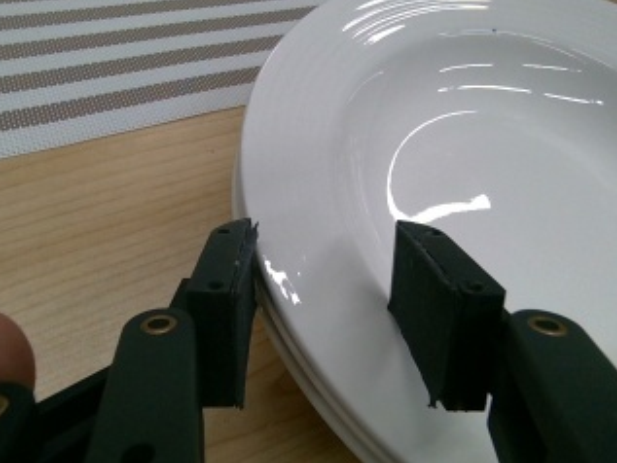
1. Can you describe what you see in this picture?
Two black gripper fingers straddle the edge of a stack of glossy white plates on a light wooden surface, with a striped mat behind and a fingertip at the left edge.
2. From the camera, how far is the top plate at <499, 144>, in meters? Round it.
0.18
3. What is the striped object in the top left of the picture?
It looks like a woven placemat or cloth with white and grey-brown stripes.
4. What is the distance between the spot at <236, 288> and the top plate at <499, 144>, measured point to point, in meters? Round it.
0.15
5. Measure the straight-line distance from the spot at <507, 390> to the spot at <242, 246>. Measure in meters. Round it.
0.05
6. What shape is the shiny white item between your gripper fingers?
It is round, with a wide rim and a shallow dip in the middle.
